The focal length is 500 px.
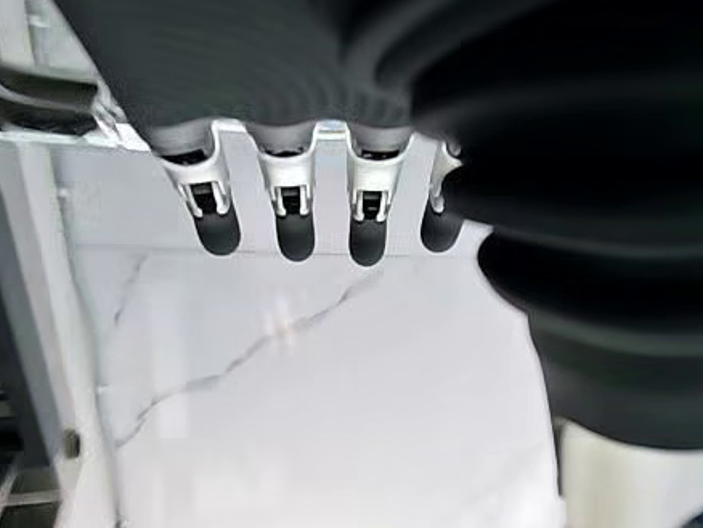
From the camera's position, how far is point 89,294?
472 mm

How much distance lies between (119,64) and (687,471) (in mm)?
96

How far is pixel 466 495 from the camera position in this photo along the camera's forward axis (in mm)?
733

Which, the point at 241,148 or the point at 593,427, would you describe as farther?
the point at 241,148

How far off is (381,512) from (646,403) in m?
0.731

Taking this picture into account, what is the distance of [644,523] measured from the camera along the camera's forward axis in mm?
68

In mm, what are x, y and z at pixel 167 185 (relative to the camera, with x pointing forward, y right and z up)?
(457, -160, 66)

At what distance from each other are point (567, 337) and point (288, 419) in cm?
56.5

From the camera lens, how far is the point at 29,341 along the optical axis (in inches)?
12.81

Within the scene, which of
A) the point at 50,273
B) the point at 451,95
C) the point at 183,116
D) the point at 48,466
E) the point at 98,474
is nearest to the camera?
the point at 451,95

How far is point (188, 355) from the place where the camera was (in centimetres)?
52.1

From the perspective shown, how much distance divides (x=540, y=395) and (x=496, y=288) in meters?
0.683

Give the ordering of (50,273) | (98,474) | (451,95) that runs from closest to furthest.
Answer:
(451,95), (50,273), (98,474)

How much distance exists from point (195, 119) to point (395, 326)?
19.66 inches

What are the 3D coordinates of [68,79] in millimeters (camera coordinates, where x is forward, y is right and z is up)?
(286, -149, 95)

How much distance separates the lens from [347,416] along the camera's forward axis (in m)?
0.609

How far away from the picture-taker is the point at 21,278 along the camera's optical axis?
1.040 feet

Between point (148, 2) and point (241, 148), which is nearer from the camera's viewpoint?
point (148, 2)

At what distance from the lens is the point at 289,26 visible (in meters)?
0.066

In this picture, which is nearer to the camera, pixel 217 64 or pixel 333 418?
pixel 217 64

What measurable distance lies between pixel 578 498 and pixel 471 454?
684 mm

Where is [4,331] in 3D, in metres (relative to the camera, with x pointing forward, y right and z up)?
(0.296, -0.202, -0.040)

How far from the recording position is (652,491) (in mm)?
65
